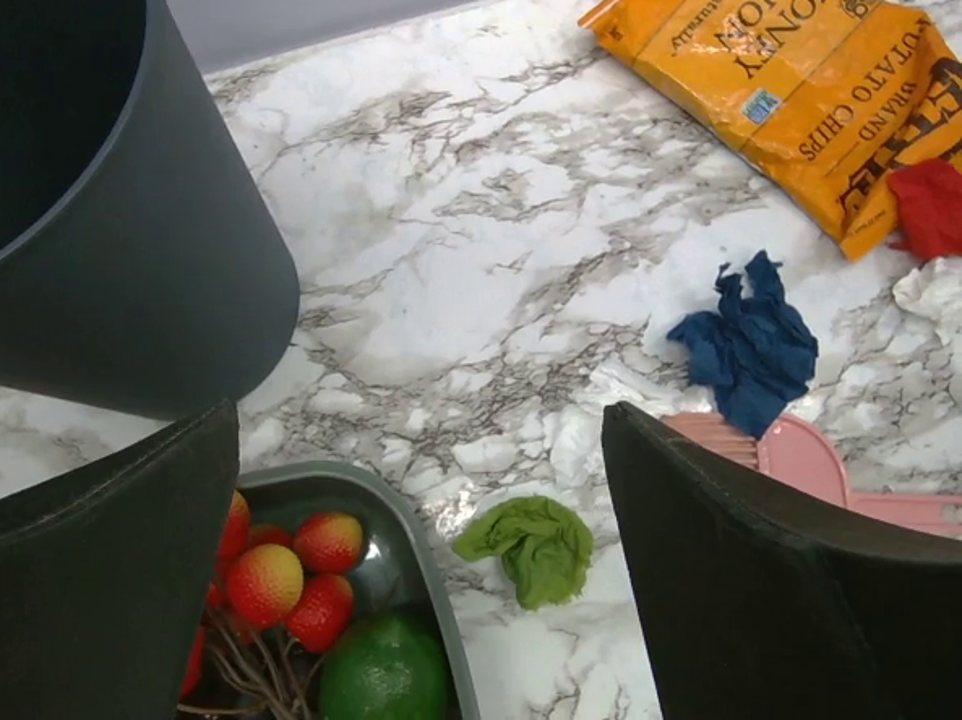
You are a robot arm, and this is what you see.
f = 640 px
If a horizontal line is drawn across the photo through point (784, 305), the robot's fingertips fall below it.
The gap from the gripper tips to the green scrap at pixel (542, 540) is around 0.25 metres.
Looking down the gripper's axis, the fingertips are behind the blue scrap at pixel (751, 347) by 0.17 metres.
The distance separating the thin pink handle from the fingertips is 0.37 metres.
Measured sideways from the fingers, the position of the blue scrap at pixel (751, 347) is 0.20 metres to the right.
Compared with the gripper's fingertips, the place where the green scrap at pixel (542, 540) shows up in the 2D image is lower.
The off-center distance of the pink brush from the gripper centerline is 0.22 metres to the right.
